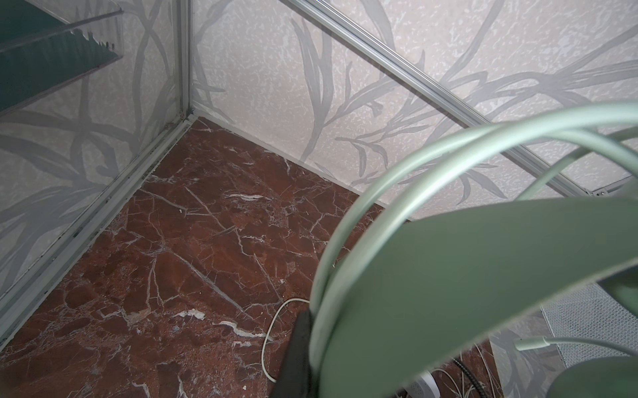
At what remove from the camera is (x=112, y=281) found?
15.97 inches

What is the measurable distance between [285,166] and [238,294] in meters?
0.38

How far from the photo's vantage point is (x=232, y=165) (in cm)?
63.8

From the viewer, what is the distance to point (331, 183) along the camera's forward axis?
2.549 ft

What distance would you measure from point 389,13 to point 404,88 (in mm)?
160

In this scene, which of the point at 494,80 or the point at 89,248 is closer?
the point at 89,248

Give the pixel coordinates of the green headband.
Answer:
[466,276]

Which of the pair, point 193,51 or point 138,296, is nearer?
point 138,296

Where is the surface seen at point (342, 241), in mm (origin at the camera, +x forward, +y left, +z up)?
(86, -9, -15)

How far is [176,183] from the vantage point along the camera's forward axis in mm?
543

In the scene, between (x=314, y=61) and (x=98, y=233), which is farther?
(x=314, y=61)

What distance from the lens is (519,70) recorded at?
49.6 centimetres

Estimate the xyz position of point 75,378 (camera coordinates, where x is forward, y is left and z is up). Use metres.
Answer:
(0.334, 0.363, -0.253)

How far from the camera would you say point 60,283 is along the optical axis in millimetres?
376

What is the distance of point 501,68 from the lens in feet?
1.64

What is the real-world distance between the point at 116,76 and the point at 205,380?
0.55 meters

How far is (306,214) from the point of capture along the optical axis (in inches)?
26.27

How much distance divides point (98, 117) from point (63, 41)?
0.825ft
